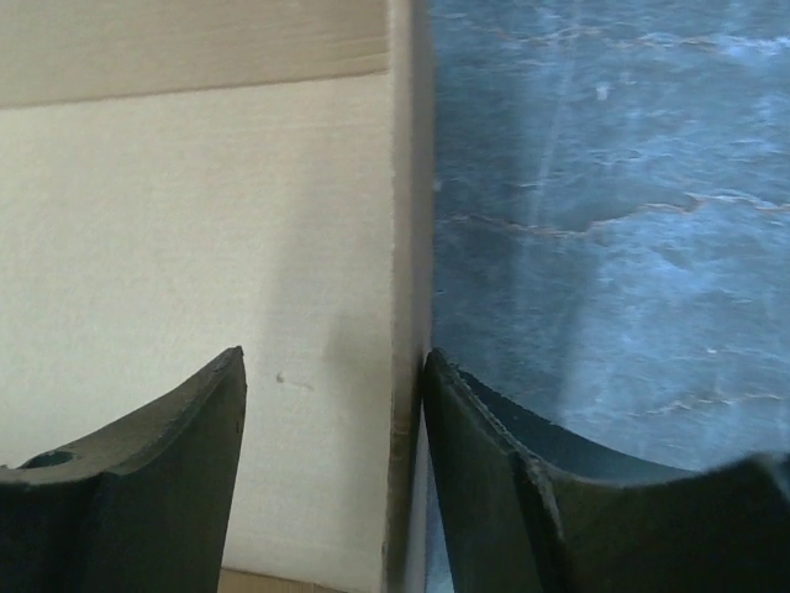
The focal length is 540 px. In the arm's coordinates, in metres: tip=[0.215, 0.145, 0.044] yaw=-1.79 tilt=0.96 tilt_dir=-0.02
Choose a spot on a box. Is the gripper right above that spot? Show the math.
Box: at (125, 173)
Where the gripper would land: (360, 351)
Gap right in the image: about -0.092 m
Gap up in the image: about 0.069 m
Image right, in the arm's axes = (cos(yaw), sin(yaw)) = (cos(-1.79), sin(-1.79)) = (-0.217, -0.976)
Image up, in the arm's axes = (-sin(yaw), cos(yaw)) = (0.976, -0.217)
Move = gap right * image right + gap up * image up = -0.092 * (-0.217, -0.976) + 0.069 * (0.976, -0.217) = (0.087, 0.075) m
New position = tip + move = (0.215, 0.145) + (0.087, 0.075) = (0.302, 0.220) m
Distance to move = sqrt(0.087^2 + 0.075^2) = 0.115 m
Lined up (within 0.02 m)? 0.115 >= 0.02, so no
